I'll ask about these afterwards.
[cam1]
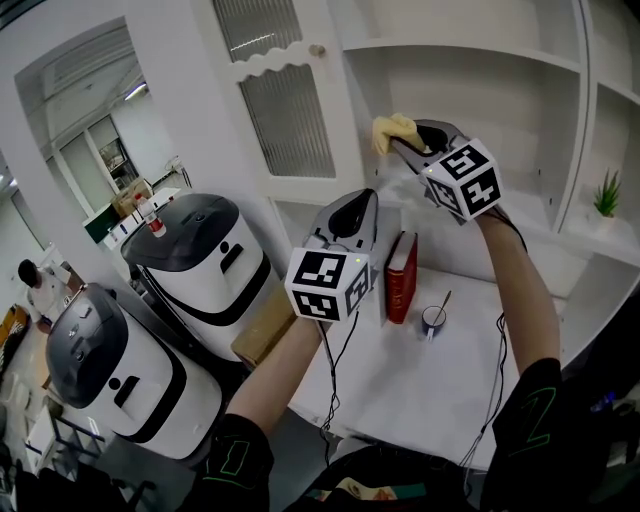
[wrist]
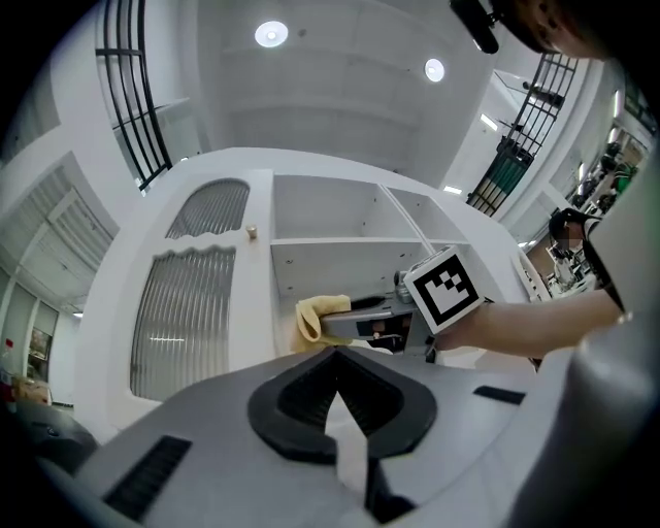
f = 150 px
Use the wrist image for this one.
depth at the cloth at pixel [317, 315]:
20.8 cm
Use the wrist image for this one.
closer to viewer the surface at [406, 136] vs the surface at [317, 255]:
The surface at [317, 255]
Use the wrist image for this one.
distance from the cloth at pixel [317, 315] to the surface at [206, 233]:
26.0 cm
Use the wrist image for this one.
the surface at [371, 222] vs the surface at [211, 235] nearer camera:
The surface at [211, 235]
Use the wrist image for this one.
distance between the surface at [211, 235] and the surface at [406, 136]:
451.2 cm
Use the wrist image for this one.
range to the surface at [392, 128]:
270.1 cm
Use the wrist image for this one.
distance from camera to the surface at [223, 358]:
15.5 cm
